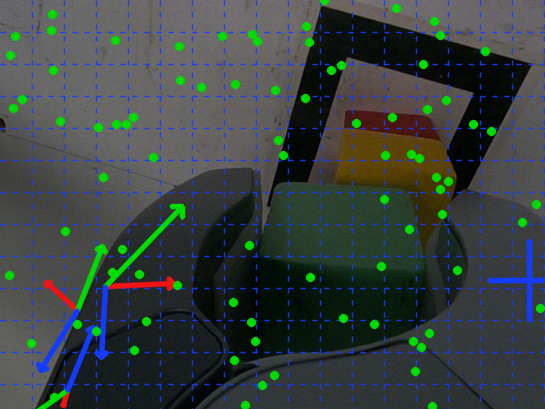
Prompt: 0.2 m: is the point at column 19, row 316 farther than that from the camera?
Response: yes

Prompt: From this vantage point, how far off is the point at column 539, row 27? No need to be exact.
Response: About 0.21 m from the camera.

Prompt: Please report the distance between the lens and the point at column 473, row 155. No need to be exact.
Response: About 0.24 m from the camera.

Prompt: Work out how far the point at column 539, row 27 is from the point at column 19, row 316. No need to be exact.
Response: 0.37 m or so.

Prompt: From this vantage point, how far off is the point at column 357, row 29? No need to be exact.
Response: Maybe 0.22 m.

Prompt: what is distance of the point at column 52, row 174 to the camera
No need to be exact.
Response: The point at column 52, row 174 sits about 0.27 m away.

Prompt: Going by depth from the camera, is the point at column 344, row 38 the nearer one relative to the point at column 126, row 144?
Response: yes

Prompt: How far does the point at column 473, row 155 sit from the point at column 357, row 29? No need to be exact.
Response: It's about 0.08 m.

